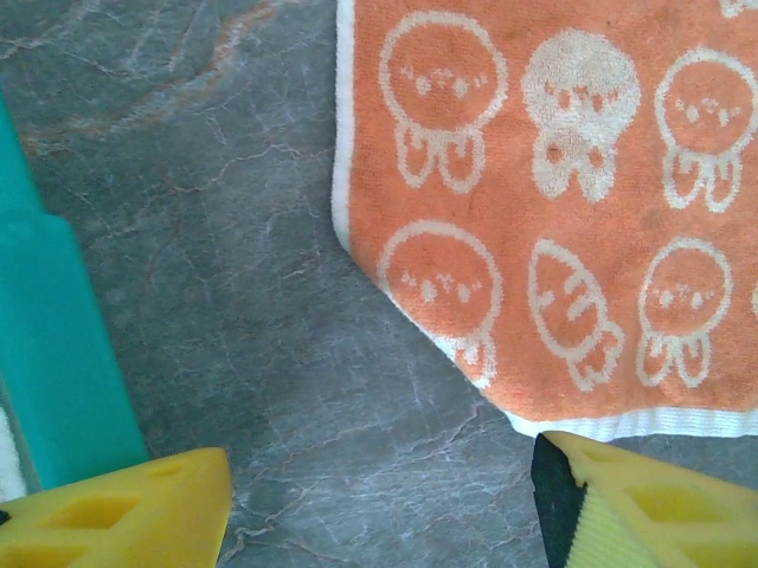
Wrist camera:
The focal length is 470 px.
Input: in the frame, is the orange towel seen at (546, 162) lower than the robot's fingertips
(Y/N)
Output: N.
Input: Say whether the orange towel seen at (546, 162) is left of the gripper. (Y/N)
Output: N
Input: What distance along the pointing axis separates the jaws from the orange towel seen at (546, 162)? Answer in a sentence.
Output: The forward offset of the orange towel seen at (546, 162) from the gripper's fingertips along the approach axis is 12.0 centimeters.
